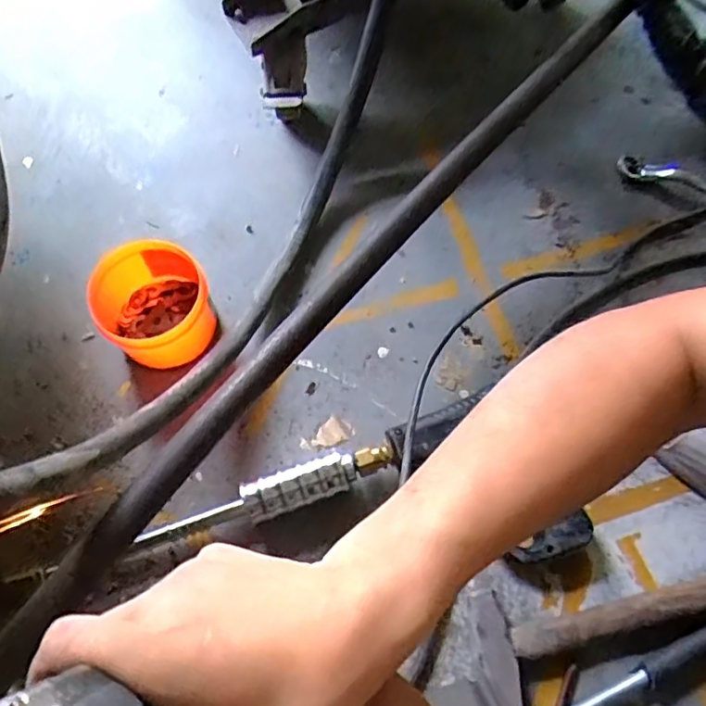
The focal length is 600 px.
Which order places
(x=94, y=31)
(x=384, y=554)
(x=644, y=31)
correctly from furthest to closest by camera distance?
1. (x=94, y=31)
2. (x=644, y=31)
3. (x=384, y=554)

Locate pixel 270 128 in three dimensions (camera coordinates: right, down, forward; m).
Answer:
(-0.101, -0.274, 0.725)

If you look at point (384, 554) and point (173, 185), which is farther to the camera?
point (173, 185)

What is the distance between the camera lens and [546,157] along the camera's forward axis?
0.69 metres

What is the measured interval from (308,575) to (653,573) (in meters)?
0.44

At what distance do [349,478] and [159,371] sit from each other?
23.3 centimetres

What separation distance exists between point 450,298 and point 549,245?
13.4cm

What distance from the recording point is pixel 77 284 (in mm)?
664

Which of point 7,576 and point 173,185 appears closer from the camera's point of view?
point 7,576

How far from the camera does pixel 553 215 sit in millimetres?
687

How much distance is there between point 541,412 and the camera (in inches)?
10.76

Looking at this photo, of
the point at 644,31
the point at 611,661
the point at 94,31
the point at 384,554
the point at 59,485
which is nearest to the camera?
the point at 384,554

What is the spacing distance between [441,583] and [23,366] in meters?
0.54

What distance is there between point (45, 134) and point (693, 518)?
81.9 centimetres

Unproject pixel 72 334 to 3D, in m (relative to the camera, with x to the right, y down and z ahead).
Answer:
(-0.301, -0.019, 0.639)

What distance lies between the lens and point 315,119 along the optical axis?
0.72 meters

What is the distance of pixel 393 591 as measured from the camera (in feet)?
0.76

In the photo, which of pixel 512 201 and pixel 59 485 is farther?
pixel 512 201

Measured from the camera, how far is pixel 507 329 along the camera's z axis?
642 millimetres

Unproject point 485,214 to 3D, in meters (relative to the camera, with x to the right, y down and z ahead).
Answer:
(0.153, -0.160, 0.688)

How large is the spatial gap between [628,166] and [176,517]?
0.62m

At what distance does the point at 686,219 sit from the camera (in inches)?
26.11

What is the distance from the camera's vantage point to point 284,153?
71.9cm
